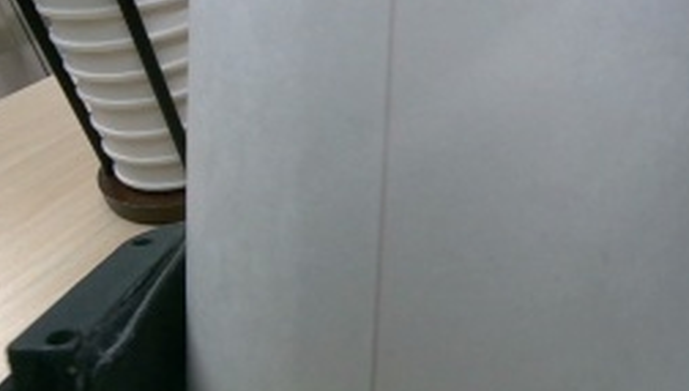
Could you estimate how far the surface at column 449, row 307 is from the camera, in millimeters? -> 57 mm
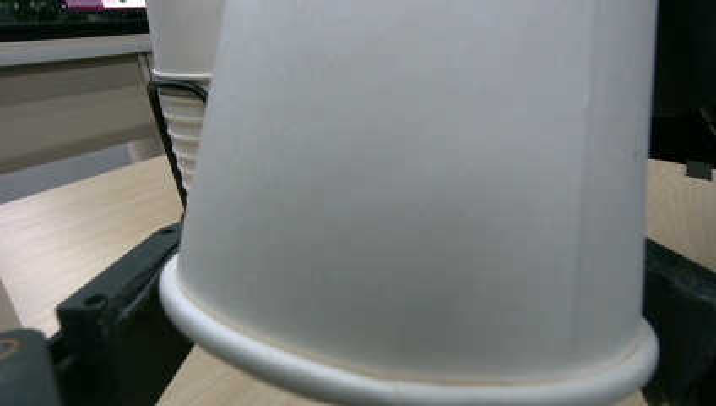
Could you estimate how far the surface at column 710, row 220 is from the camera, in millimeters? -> 301 mm
